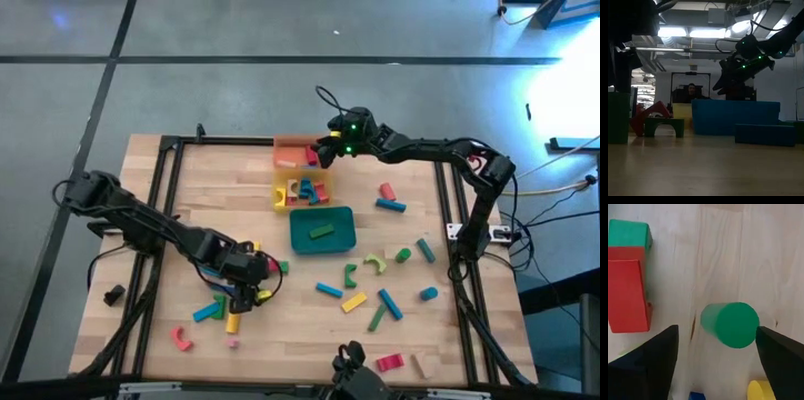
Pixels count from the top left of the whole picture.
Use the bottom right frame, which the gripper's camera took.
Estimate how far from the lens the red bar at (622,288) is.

approximately 115 millimeters

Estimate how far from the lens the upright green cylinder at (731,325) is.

approximately 112 millimeters

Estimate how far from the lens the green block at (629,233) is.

approximately 133 millimeters

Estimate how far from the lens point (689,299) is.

approximately 171 millimeters

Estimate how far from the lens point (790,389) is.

approximately 74 millimeters

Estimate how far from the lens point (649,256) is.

approximately 165 millimeters

